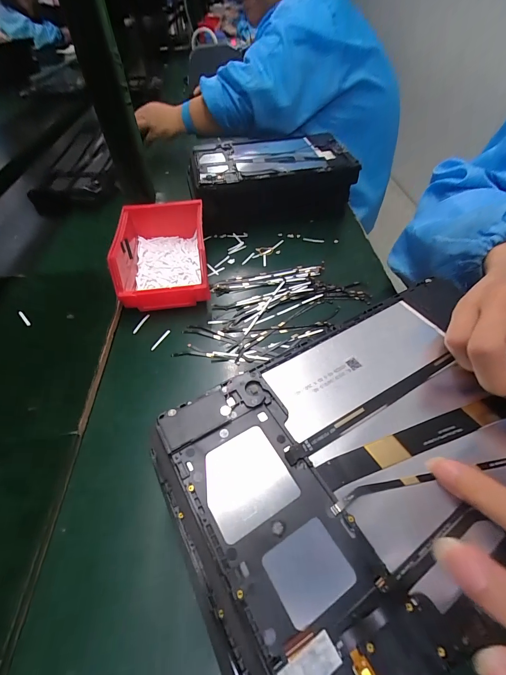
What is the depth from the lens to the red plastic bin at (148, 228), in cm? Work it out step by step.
Edges: (158, 203), (158, 310)
True size across the line of sight ≈ 13.8 cm
Size in the image = 310 - 203 = 107 px
Focal length ≈ 300 px
Distance = focal length * true size / size in the image = 300 * 13.8 / 107 = 38.7 cm
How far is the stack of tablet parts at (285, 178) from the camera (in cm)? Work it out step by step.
Edges: (190, 192), (361, 167)
True size across the line of sight ≈ 28.7 cm
Size in the image = sqrt((361 - 190)^2 + (192 - 167)^2) = 173 px
Distance = focal length * true size / size in the image = 300 * 28.7 / 173 = 49.8 cm
